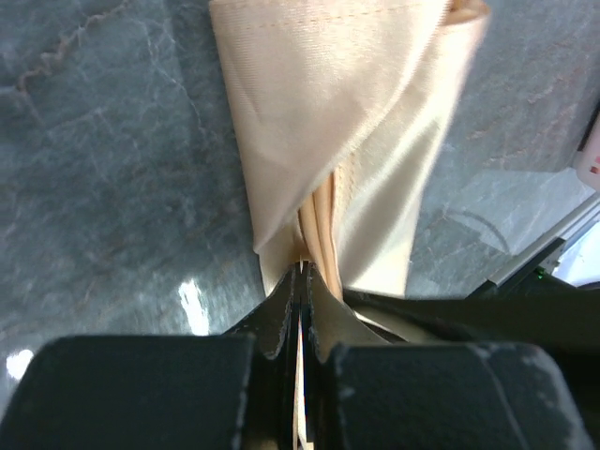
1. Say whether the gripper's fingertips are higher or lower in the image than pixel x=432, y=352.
higher
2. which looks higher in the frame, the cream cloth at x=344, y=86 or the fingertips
the cream cloth at x=344, y=86
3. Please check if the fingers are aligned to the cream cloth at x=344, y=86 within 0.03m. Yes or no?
no
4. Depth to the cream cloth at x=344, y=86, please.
around 0.109m
